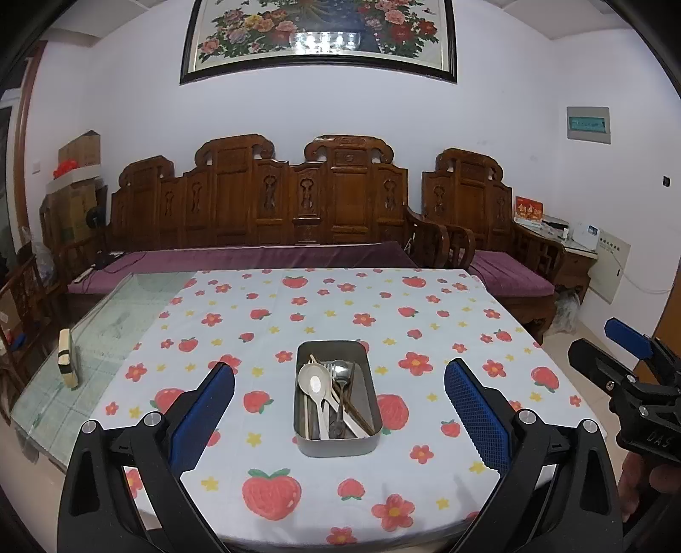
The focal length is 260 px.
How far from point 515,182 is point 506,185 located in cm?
9.4

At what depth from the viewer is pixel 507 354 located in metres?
0.51

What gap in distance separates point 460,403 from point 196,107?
1.90 meters

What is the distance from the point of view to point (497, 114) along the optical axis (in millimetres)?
1266

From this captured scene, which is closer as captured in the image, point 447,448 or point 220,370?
point 220,370

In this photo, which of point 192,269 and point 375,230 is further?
point 375,230

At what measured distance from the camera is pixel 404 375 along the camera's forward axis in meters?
0.47

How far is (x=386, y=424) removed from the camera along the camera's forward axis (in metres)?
0.38

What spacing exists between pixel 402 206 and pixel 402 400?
1.29 m

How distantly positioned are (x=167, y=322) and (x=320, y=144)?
1.26m

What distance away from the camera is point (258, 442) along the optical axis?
0.33m

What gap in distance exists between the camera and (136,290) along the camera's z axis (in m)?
0.72

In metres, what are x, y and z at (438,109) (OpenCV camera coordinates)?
(0.623, -1.139, 1.285)

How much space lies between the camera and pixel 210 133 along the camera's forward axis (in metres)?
1.28

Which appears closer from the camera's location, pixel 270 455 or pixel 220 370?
pixel 220 370

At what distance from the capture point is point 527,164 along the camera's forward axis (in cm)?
139.6

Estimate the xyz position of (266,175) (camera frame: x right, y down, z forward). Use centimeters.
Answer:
(-43.5, -67.0, 139.4)

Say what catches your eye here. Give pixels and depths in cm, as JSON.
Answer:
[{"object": "utensil tin", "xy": [336, 445], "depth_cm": 30.5}, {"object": "tablecloth", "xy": [340, 306], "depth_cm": 69.0}]
